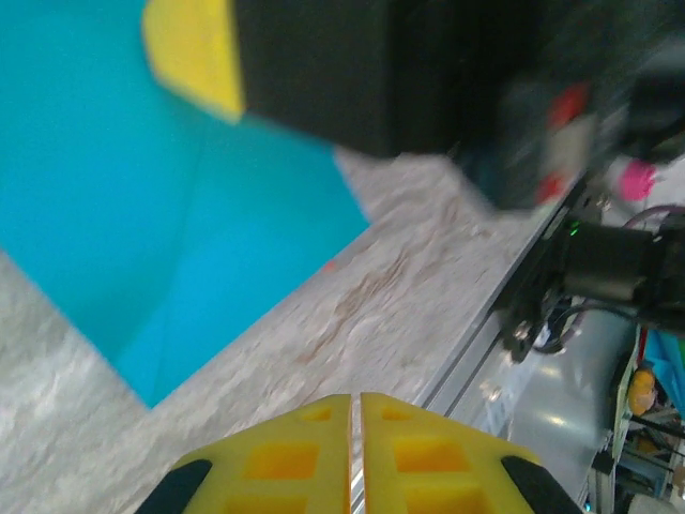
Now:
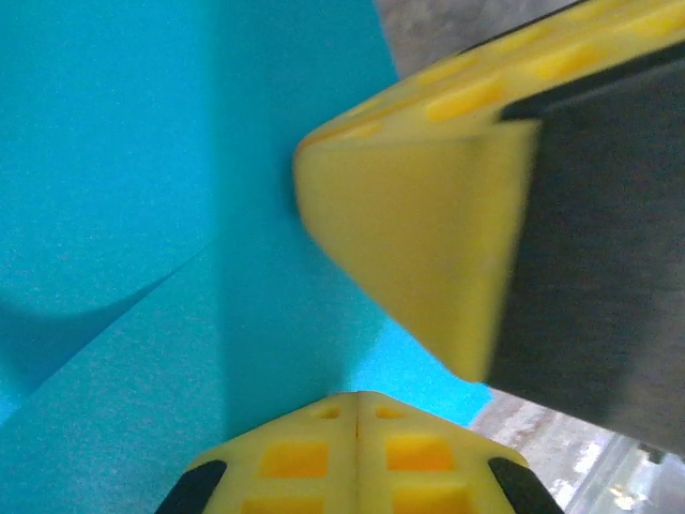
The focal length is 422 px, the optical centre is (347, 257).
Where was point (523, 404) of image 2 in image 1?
[370, 248]
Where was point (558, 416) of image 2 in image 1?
[408, 276]
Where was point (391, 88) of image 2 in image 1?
out of view
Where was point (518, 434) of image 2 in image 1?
[369, 276]
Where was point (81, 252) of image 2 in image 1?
out of view
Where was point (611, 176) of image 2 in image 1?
out of view
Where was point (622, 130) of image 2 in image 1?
out of view
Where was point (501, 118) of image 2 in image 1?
out of view
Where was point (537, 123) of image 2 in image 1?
out of view
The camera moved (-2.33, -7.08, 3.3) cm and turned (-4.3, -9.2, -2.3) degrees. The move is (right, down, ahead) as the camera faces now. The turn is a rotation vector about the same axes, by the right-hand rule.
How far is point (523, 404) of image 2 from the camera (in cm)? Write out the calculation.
Match in image 1: (370, 248)
Lens distortion: small
Corrected for the turn = (370, 248) rotated by (4.3, 9.2, 2.3) degrees = (440, 218)
Disparity in y = 218 - 404 = -186 px
Pixels from centre = 218 - 257 = -39 px
Depth = (focal length · move down - pixels from centre · move ahead) / disparity = (422 · (-7.08) - (-39) · 3.3) / (-186) = (-2987.76 - (-128.7)) / (-186) = -2859.06 / (-186) = 15.4 cm
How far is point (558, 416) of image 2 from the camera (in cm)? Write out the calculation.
Match in image 1: (408, 276)
Lens distortion: small
Corrected for the turn = (408, 276) rotated by (4.3, 9.2, 2.3) degrees = (479, 248)
Disparity in y = 248 - 416 = -168 px
Pixels from centre = 248 - 257 = -9 px
Depth = (focal length · move down - pixels from centre · move ahead) / disparity = (422 · (-7.08) - (-9) · 3.3) / (-168) = (-2987.76 - (-29.7)) / (-168) = -2958.06 / (-168) = 17.6 cm
